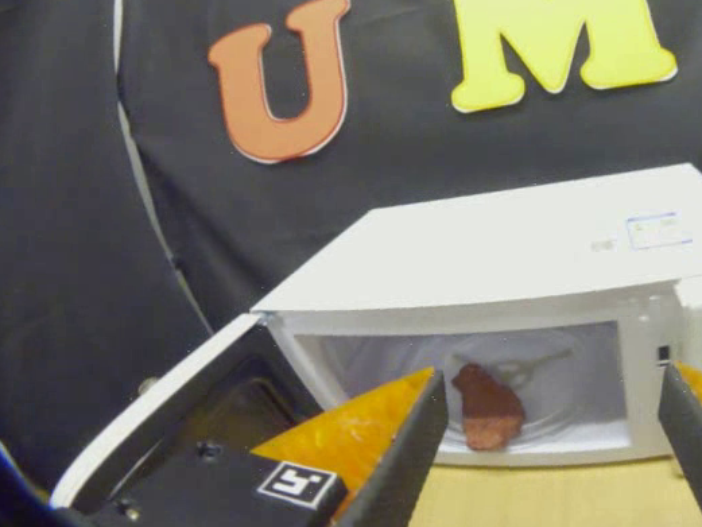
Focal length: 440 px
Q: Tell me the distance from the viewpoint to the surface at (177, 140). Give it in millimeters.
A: Approximately 931 millimeters.
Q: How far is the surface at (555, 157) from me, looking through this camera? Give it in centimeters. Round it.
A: Approximately 59 centimeters.
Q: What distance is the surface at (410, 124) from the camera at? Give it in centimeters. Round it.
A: Approximately 67 centimeters.
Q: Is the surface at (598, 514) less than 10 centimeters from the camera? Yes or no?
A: No.
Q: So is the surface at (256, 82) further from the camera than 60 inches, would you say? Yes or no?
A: No.
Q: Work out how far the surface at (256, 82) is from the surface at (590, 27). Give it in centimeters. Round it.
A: Approximately 62 centimeters.
